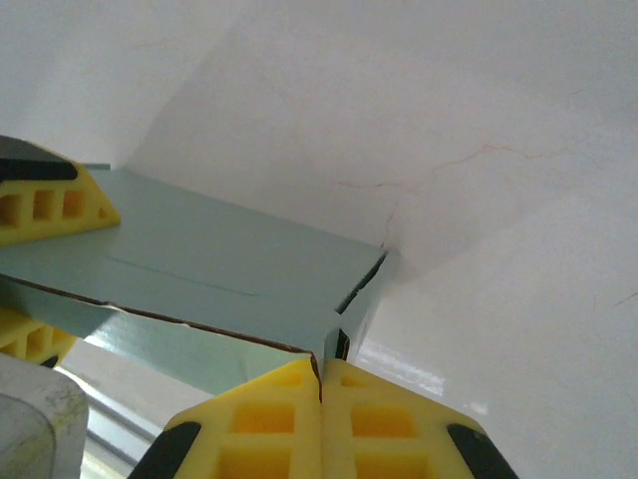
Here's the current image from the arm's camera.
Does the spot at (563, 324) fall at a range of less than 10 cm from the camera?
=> no
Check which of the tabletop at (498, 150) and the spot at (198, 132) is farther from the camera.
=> the spot at (198, 132)
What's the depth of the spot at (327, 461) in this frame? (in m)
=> 0.055 m
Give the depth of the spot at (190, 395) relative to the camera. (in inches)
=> 11.0 in
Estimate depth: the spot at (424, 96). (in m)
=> 0.211 m
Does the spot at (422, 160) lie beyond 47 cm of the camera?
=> no
